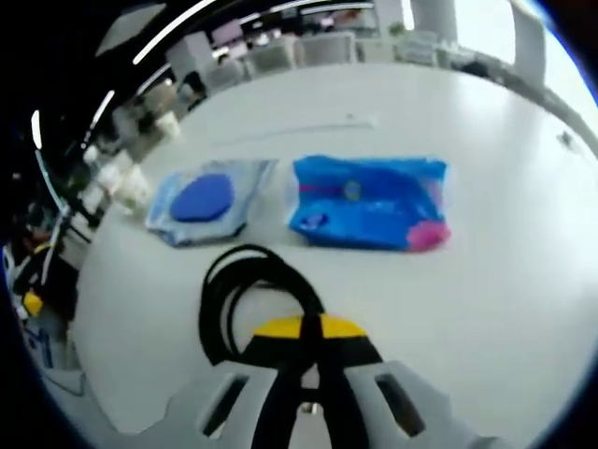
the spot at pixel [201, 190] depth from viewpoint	23 centimetres
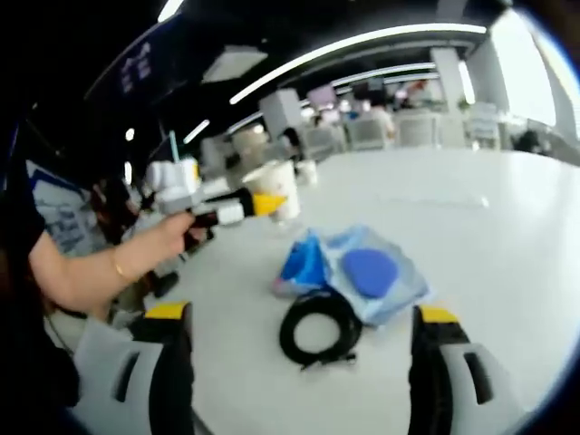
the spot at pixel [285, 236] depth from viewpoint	47 centimetres
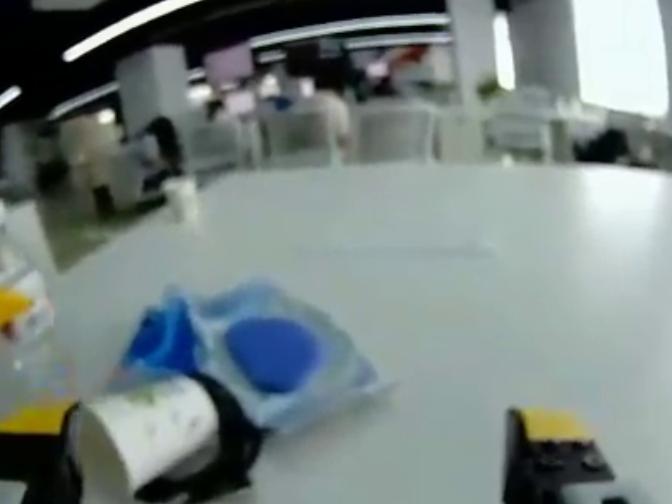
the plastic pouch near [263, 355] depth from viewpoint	30 centimetres
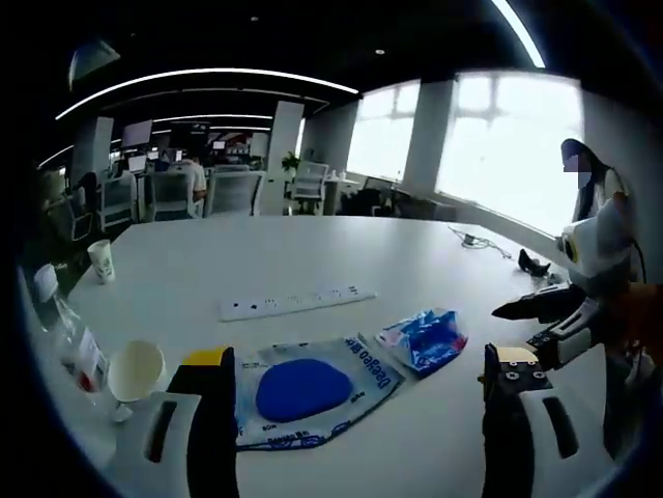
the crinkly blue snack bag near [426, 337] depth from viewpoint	30 centimetres
